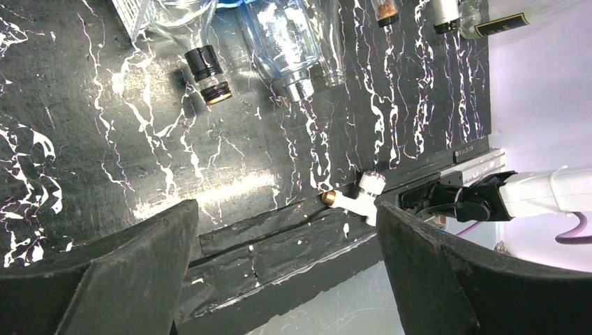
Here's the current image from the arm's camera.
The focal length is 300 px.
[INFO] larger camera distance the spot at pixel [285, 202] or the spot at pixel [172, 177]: The spot at pixel [285, 202].
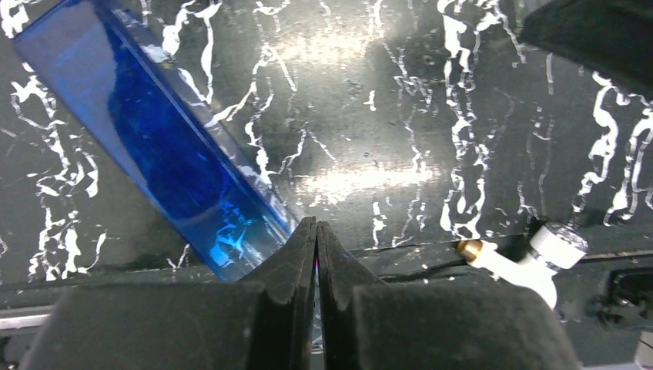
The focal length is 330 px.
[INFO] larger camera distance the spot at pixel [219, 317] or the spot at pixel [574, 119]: The spot at pixel [574, 119].
